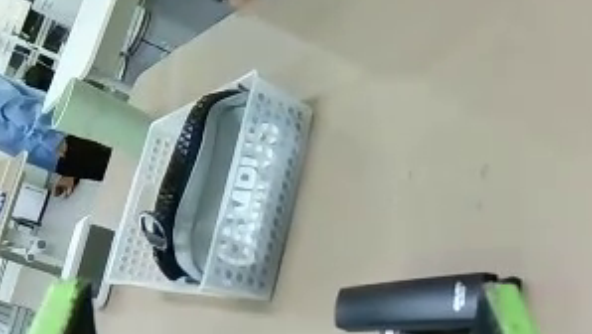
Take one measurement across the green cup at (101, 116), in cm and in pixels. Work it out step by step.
Physical size ≈ 7.8 cm
Opposite edges: (93, 140), (109, 93)
Apparent size = √((109 - 93)² + (140 - 93)²) = 50 px
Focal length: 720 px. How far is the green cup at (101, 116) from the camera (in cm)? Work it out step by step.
Distance = focal length · physical size / apparent size = 720 · 7.8 / 50 = 112.3 cm
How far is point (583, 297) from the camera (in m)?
0.343
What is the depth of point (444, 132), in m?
0.509
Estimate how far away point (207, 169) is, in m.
0.666
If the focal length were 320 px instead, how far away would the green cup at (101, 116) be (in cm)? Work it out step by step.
Distance = focal length · physical size / apparent size = 320 · 7.8 / 50 = 49.9 cm
